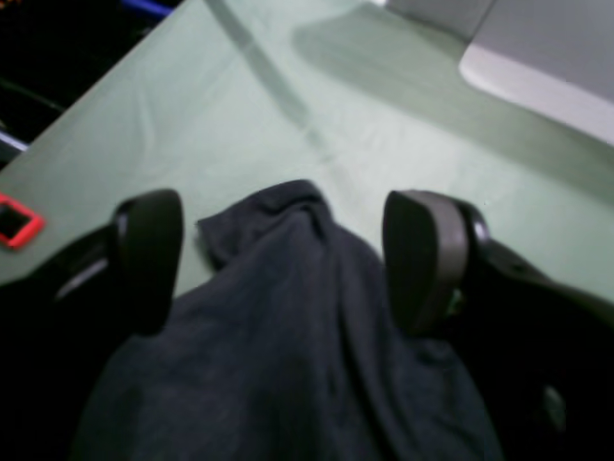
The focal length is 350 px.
1. What's the depth to pixel (611, 56)? In millimeters, please.
350
2. I want to know how far pixel (570, 250) is from the camera. In millimeters, please.
302
3. Estimate the distance from the camera to pixel (347, 181). In millimeters, please.
311
